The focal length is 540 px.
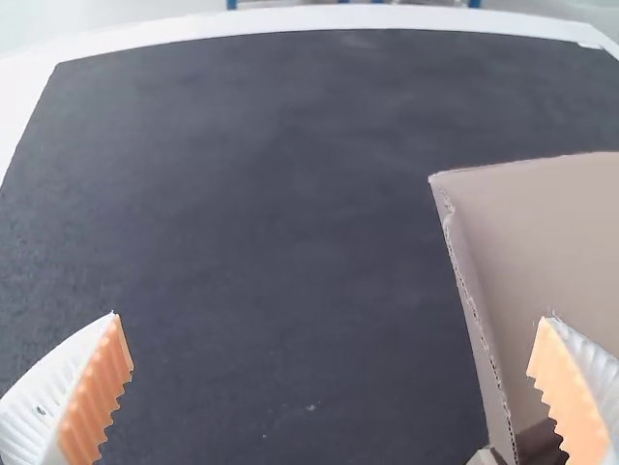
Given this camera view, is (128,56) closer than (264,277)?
No

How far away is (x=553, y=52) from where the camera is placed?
32.61 inches

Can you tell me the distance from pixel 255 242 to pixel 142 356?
13.8cm

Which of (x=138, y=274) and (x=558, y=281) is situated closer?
(x=558, y=281)

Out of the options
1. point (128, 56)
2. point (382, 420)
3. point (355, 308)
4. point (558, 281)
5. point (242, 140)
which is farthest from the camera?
point (128, 56)

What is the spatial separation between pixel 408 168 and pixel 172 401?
1.060ft

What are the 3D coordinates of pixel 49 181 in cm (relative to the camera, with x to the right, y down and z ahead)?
(-29.6, -6.3, 48.0)

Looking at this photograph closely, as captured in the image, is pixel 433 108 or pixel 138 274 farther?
pixel 433 108

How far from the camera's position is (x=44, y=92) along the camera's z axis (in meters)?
0.631

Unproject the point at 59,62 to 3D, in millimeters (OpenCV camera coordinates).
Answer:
(-443, -290, 707)

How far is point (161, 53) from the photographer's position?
0.713m

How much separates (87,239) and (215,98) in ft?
0.864

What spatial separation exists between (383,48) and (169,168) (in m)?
0.400

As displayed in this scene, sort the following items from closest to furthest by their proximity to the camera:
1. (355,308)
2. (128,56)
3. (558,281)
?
1. (558,281)
2. (355,308)
3. (128,56)

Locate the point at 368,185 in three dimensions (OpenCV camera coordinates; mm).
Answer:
(33, -53, 497)

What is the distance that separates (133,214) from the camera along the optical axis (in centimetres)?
45.0

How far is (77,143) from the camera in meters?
0.532

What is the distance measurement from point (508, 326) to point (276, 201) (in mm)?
275

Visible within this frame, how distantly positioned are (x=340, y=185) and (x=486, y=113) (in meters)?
0.244

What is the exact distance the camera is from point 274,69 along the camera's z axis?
0.672 meters

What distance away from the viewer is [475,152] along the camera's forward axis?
0.553 meters

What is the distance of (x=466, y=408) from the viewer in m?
0.331

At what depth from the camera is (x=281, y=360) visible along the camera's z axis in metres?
0.352
